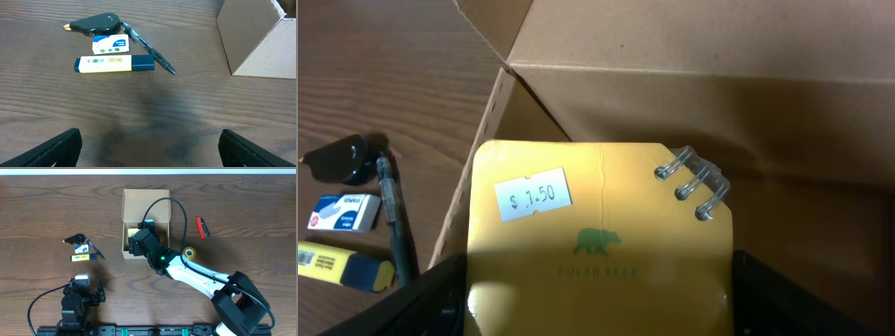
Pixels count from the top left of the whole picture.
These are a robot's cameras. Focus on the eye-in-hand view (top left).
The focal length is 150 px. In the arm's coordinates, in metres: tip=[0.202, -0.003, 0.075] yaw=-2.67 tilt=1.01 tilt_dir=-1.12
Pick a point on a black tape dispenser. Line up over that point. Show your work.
Black tape dispenser: pixel (96, 23)
Going straight down, the gripper lands at: (145, 154)
Offset right in the picture ≈ -0.087 m
Offset up in the picture ≈ 0.199 m
Picture right, in the arm's axes = (cos(yaw), sin(yaw)) = (cos(-2.67), sin(-2.67)) = (-0.891, -0.454)
Picture up, in the arm's axes = (-sin(yaw), cos(yaw)) = (0.454, -0.891)
Move = offset right · picture right + offset up · picture up = -0.087 · (-0.891, -0.454) + 0.199 · (0.454, -0.891) = (0.168, -0.138) m
Goal = tip + move = (0.202, -0.003) + (0.168, -0.138) = (0.370, -0.141) m
Distance to move = √(0.168² + (-0.138)²) = 0.217 m
Lined up before moving (within 0.02 m)? 0.217 ≥ 0.02, so no
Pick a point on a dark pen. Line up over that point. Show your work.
Dark pen: pixel (148, 46)
Going straight down, the gripper lands at: (145, 154)
Offset right in the picture ≈ 0.002 m
Offset up in the picture ≈ 0.157 m
Picture right, in the arm's axes = (cos(yaw), sin(yaw)) = (cos(-2.67), sin(-2.67)) = (-0.891, -0.454)
Picture up, in the arm's axes = (-sin(yaw), cos(yaw)) = (0.454, -0.891)
Move = offset right · picture right + offset up · picture up = 0.002 · (-0.891, -0.454) + 0.157 · (0.454, -0.891) = (0.069, -0.141) m
Goal = tip + move = (0.202, -0.003) + (0.069, -0.141) = (0.271, -0.144) m
Distance to move = √(0.069² + (-0.141)²) = 0.157 m
Lined up before moving (within 0.02 m)? 0.157 ≥ 0.02, so no
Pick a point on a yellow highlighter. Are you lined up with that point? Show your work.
Yellow highlighter: pixel (113, 63)
Going straight down, the gripper lands at: (145, 154)
Offset right in the picture ≈ -0.048 m
Offset up in the picture ≈ 0.117 m
Picture right, in the arm's axes = (cos(yaw), sin(yaw)) = (cos(-2.67), sin(-2.67)) = (-0.891, -0.454)
Picture up, in the arm's axes = (-sin(yaw), cos(yaw)) = (0.454, -0.891)
Move = offset right · picture right + offset up · picture up = -0.048 · (-0.891, -0.454) + 0.117 · (0.454, -0.891) = (0.096, -0.082) m
Goal = tip + move = (0.202, -0.003) + (0.096, -0.082) = (0.298, -0.085) m
Distance to move = √(0.096² + (-0.082)²) = 0.126 m
Lined up (within 0.02 m)? 0.126 ≥ 0.02, so no
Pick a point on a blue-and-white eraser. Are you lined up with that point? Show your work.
Blue-and-white eraser: pixel (109, 44)
Going straight down, the gripper lands at: (145, 154)
Offset right in the picture ≈ -0.058 m
Offset up in the picture ≈ 0.153 m
Picture right, in the arm's axes = (cos(yaw), sin(yaw)) = (cos(-2.67), sin(-2.67)) = (-0.891, -0.454)
Picture up, in the arm's axes = (-sin(yaw), cos(yaw)) = (0.454, -0.891)
Move = offset right · picture right + offset up · picture up = -0.058 · (-0.891, -0.454) + 0.153 · (0.454, -0.891) = (0.121, -0.110) m
Goal = tip + move = (0.202, -0.003) + (0.121, -0.110) = (0.323, -0.113) m
Distance to move = √(0.121² + (-0.110)²) = 0.164 m
Lined up (within 0.02 m)? 0.164 ≥ 0.02, so no
